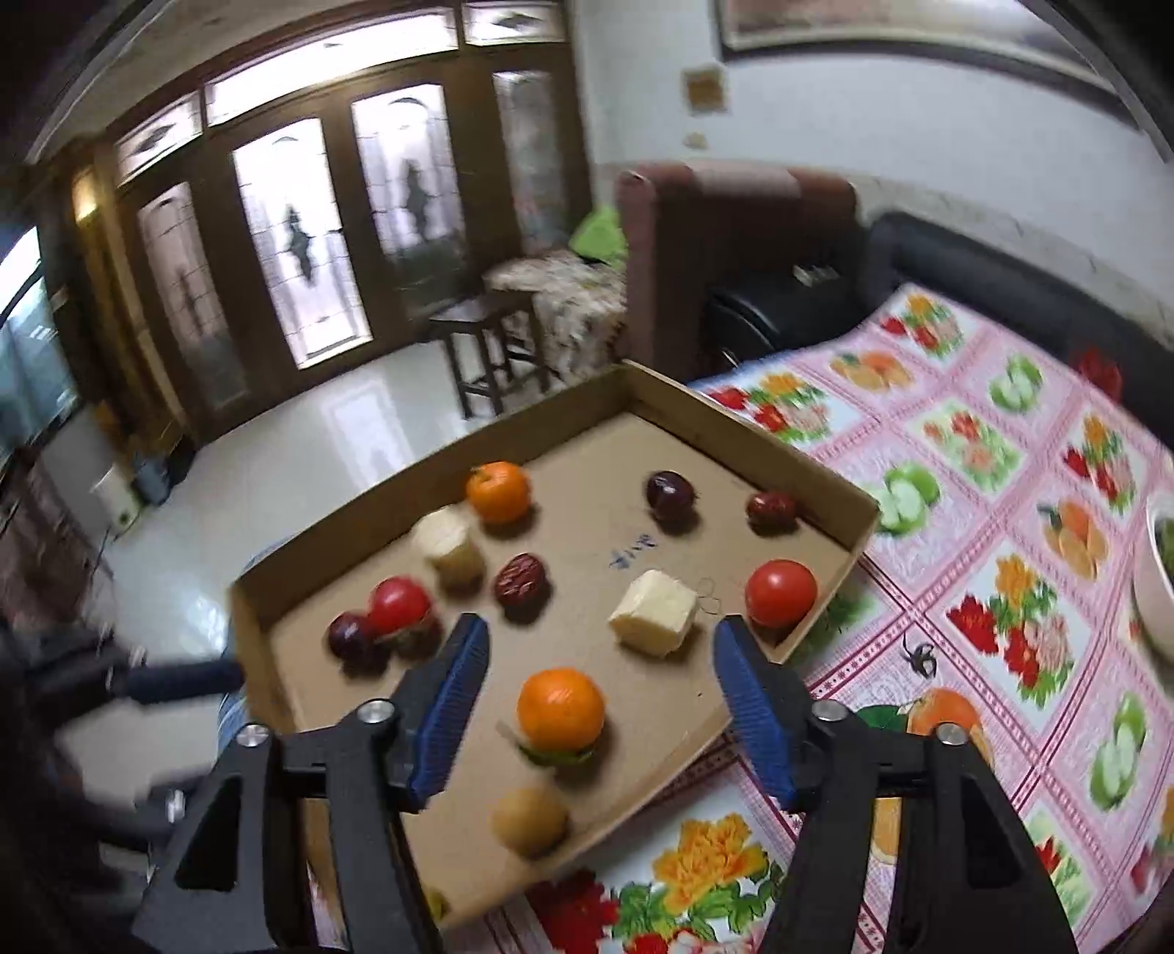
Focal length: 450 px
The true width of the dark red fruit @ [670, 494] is 26 millimeters.
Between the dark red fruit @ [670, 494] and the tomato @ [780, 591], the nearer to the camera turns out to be the tomato.
